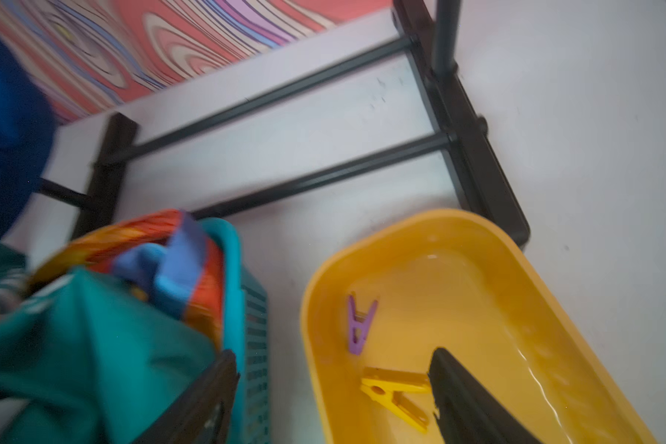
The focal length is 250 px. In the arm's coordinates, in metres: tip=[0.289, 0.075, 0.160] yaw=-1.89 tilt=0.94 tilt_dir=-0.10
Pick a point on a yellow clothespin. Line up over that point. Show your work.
Yellow clothespin: at (397, 396)
Going straight down, the gripper lands at: (381, 355)
Error right in the image ≈ 0.011 m
Error up in the image ≈ -0.029 m
Image right, in the arm's axes = (cos(yaw), sin(yaw)) = (cos(-1.89), sin(-1.89)) = (-0.314, -0.949)
Image up, in the arm's axes = (-sin(yaw), cos(yaw)) = (0.949, -0.314)
Move = error right * image right + error up * image up = 0.011 * (-0.314, -0.949) + (-0.029) * (0.949, -0.314) = (-0.031, -0.001) m
Goal = tip + move = (0.289, 0.075) + (-0.031, -0.001) = (0.258, 0.074) m
Distance to move = sqrt((-0.031)^2 + (-0.001)^2) = 0.031 m
Lined up before the move (within 0.02 m)? 0.031 >= 0.02, so no
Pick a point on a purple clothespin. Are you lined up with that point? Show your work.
Purple clothespin: at (359, 327)
Going straight down, the gripper lands at: (381, 355)
Error right in the image ≈ -0.019 m
Error up in the image ≈ 0.022 m
Image right, in the arm's axes = (cos(yaw), sin(yaw)) = (cos(-1.89), sin(-1.89)) = (-0.314, -0.949)
Image up, in the arm's axes = (-sin(yaw), cos(yaw)) = (0.949, -0.314)
Move = error right * image right + error up * image up = -0.019 * (-0.314, -0.949) + 0.022 * (0.949, -0.314) = (0.027, 0.011) m
Goal = tip + move = (0.289, 0.075) + (0.027, 0.011) = (0.316, 0.086) m
Distance to move = sqrt(0.027^2 + 0.011^2) = 0.029 m
Lined up (within 0.02 m)? 0.029 >= 0.02, so no
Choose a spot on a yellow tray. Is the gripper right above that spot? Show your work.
Yellow tray: at (527, 291)
Going straight down, the gripper lands at: (381, 355)
Error right in the image ≈ 0.111 m
Error up in the image ≈ 0.040 m
Image right, in the arm's axes = (cos(yaw), sin(yaw)) = (cos(-1.89), sin(-1.89)) = (-0.314, -0.949)
Image up, in the arm's axes = (-sin(yaw), cos(yaw)) = (0.949, -0.314)
Move = error right * image right + error up * image up = 0.111 * (-0.314, -0.949) + 0.040 * (0.949, -0.314) = (0.003, -0.118) m
Goal = tip + move = (0.289, 0.075) + (0.003, -0.118) = (0.292, -0.043) m
Distance to move = sqrt(0.003^2 + (-0.118)^2) = 0.118 m
Lined up (within 0.02 m)? 0.118 >= 0.02, so no
